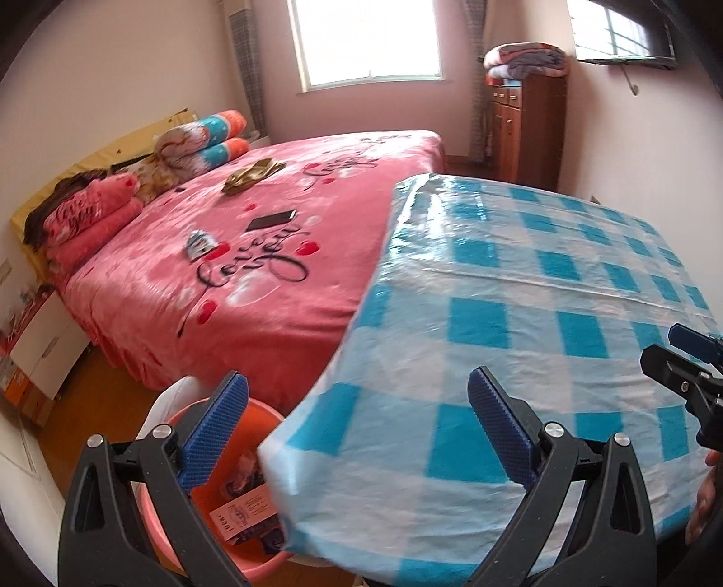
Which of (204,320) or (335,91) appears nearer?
(204,320)

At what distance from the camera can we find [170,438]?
6.0 centimetres

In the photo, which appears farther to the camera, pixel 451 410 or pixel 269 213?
pixel 269 213

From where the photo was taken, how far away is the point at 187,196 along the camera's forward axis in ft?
3.813

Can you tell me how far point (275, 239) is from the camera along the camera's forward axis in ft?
2.004

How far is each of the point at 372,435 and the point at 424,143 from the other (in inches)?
54.33

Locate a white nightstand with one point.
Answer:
[41,343]

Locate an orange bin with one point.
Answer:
(260, 562)

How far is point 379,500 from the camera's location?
133mm

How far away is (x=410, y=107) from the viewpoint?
2.180 metres

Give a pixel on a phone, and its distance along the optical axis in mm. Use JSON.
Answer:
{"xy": [271, 220], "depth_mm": 710}

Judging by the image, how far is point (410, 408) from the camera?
179 mm

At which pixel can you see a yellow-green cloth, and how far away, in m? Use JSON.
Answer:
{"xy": [253, 177], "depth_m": 1.025}

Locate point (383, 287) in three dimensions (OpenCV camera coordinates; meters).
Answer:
(0.025, -0.007, 0.271)

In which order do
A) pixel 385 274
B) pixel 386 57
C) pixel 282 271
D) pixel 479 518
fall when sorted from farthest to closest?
1. pixel 386 57
2. pixel 282 271
3. pixel 385 274
4. pixel 479 518

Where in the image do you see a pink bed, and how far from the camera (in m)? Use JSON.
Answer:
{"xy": [253, 253], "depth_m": 0.582}

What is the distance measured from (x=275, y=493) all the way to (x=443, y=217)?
37.6 cm

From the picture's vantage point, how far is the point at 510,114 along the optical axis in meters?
1.329

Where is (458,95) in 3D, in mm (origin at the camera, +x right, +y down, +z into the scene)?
(941, -1850, 1957)

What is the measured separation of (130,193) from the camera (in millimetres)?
1096

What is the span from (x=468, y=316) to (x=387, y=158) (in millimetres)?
911

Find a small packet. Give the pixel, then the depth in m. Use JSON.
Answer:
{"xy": [200, 244], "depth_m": 0.660}

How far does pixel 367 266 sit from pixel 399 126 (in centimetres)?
248.2
